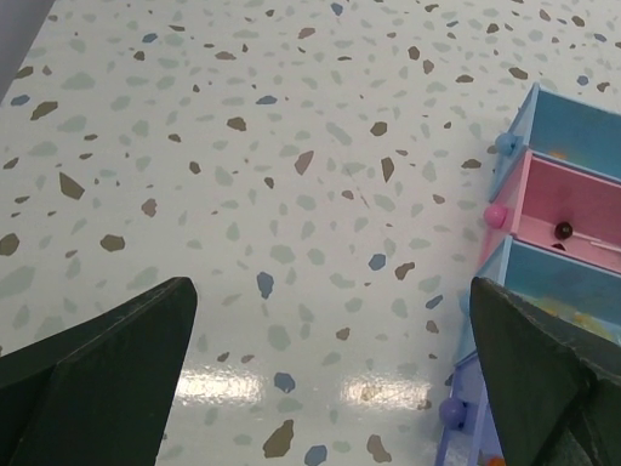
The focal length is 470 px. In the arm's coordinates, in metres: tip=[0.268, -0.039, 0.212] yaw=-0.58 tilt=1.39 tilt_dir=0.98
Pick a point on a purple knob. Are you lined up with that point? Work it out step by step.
Purple knob: at (453, 409)
Spot straight below the gripper: (320, 399)
Offset right in the picture ≈ 0.080 m
Offset up in the picture ≈ -0.011 m
Picture right, in the arm's axes = (cos(yaw), sin(yaw)) = (cos(-0.58), sin(-0.58)) = (0.836, -0.548)
Picture up, in the arm's axes = (-sin(yaw), cos(yaw)) = (0.548, 0.836)
Move = offset right × picture right + offset up × picture up = 0.080 × (0.836, -0.548) + (-0.011) × (0.548, 0.836) = (0.061, -0.053) m
Goal = tip + move = (0.268, -0.039) + (0.061, -0.053) = (0.329, -0.092) m
Distance to move = √(0.061² + (-0.053)²) = 0.081 m
Lined up (within 0.02 m)? 0.081 ≥ 0.02, so no
